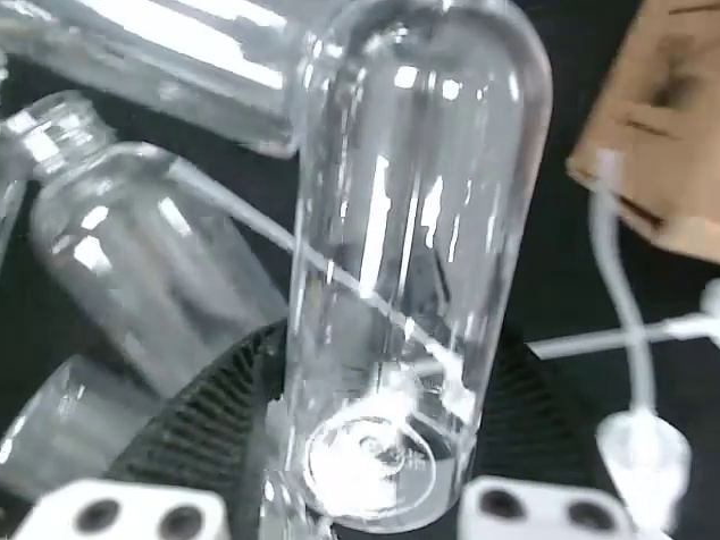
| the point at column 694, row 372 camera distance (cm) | 17 |
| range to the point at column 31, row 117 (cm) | 14 |
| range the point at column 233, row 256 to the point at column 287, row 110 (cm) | 5 |
